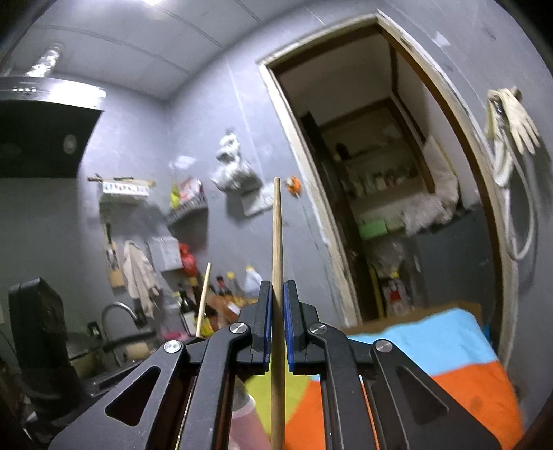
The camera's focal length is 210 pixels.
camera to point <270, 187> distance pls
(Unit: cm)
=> 86.1 cm
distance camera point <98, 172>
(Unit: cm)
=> 73.8 cm
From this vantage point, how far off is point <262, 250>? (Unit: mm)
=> 892 mm
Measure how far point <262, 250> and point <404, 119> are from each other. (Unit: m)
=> 1.809 m
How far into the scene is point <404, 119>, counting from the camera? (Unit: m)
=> 1.520 m
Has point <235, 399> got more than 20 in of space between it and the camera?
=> no
